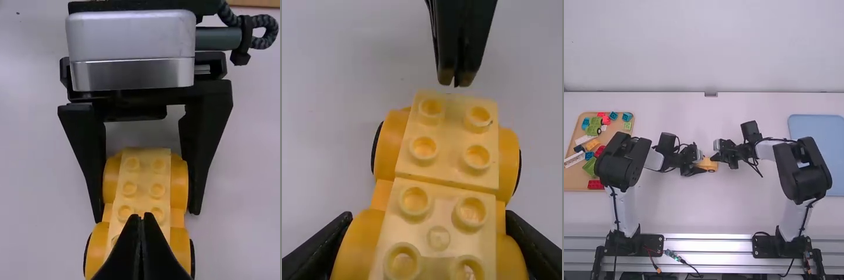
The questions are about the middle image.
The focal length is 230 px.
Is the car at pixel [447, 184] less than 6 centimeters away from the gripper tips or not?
Yes.
